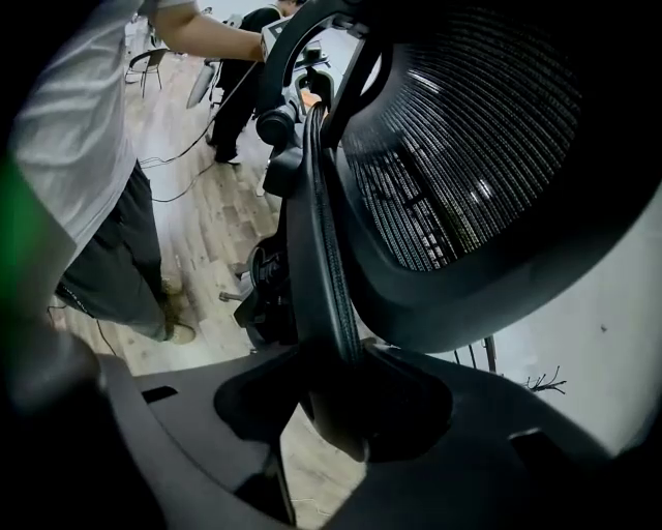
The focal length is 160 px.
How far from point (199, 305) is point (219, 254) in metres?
0.391

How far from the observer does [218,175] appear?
1.132 metres

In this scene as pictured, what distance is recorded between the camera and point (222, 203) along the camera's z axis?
1.105 m

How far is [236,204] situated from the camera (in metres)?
1.184

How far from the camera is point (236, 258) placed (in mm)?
1066

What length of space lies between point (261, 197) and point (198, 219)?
0.624 meters

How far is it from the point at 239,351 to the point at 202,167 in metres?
1.589

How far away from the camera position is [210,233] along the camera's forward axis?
0.981 meters

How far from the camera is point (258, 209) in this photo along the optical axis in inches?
51.58

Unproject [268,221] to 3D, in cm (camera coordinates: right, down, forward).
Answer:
(-59.8, -40.3, 134.6)

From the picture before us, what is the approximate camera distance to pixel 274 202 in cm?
145.6

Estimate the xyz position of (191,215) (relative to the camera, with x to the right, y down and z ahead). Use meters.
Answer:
(-1.067, -0.370, 0.910)

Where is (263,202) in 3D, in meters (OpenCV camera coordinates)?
(-0.677, -0.602, 1.371)

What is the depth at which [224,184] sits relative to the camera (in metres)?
1.154

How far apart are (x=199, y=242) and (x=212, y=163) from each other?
2.838ft

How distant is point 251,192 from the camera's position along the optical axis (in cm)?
131.8
